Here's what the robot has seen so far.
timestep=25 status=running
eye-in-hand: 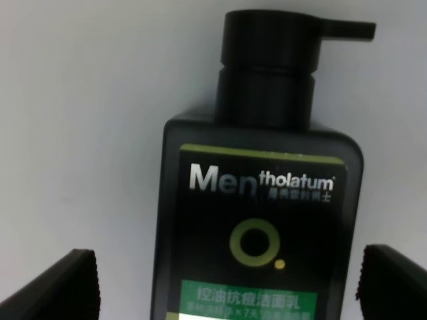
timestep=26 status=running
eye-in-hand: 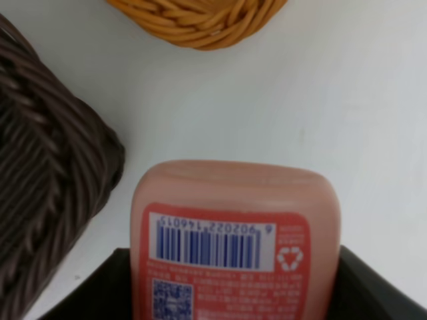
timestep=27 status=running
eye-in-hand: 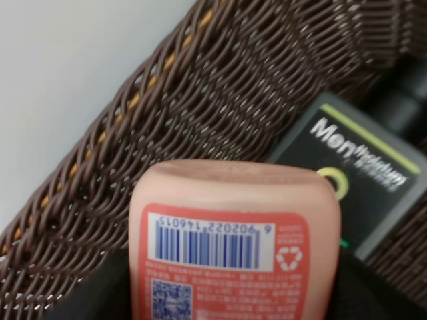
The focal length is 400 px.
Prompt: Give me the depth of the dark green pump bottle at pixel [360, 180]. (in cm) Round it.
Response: 17 centimeters

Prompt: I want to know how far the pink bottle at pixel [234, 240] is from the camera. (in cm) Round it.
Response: 9 centimeters

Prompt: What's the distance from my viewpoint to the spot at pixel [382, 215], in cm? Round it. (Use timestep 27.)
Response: 17 centimeters

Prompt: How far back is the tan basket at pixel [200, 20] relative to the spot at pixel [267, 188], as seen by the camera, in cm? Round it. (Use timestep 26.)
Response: 7 centimeters

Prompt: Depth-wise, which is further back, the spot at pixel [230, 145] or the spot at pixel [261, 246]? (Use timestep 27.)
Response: the spot at pixel [230, 145]

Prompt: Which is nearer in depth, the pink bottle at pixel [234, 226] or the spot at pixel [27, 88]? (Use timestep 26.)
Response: the pink bottle at pixel [234, 226]

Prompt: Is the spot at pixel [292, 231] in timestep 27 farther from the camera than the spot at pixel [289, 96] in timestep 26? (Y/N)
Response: N

